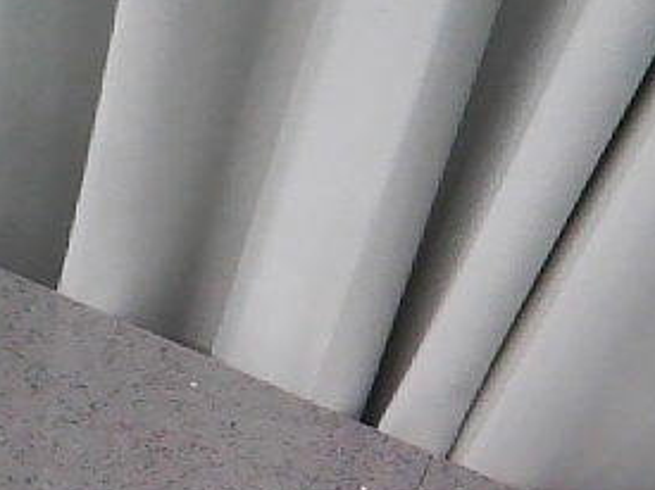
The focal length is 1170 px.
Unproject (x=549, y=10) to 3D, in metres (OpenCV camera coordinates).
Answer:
(0.101, -0.106, 0.539)

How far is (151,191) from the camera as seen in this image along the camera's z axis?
2.062ft

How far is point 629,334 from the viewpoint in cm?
57.4

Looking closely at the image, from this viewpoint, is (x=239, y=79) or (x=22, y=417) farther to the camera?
(x=239, y=79)

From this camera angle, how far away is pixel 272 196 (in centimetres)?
61.8

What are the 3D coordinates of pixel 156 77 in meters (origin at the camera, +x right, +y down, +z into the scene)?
(-0.085, -0.083, 0.593)

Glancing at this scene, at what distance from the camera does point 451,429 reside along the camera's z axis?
24.54 inches

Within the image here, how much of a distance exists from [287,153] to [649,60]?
0.19 m

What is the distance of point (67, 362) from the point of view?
2.005 feet

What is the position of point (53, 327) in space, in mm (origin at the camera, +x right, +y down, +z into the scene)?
(-147, 44, 634)

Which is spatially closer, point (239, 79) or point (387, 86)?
point (387, 86)

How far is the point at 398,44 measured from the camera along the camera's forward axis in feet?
1.76

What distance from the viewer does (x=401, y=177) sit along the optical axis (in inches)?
22.15

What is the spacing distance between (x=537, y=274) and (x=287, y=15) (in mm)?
178

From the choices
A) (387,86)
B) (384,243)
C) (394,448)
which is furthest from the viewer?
(394,448)

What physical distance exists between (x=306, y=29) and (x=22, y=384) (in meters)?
0.23

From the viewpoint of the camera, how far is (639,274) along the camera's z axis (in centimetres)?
55.2

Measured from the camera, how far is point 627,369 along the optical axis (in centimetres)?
58.8

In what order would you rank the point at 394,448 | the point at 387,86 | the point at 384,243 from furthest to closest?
1. the point at 394,448
2. the point at 384,243
3. the point at 387,86

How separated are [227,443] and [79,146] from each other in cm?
20.0

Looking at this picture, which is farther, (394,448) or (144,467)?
(394,448)

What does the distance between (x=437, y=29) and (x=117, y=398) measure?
24.3 cm

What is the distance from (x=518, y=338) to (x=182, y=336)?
0.21 meters
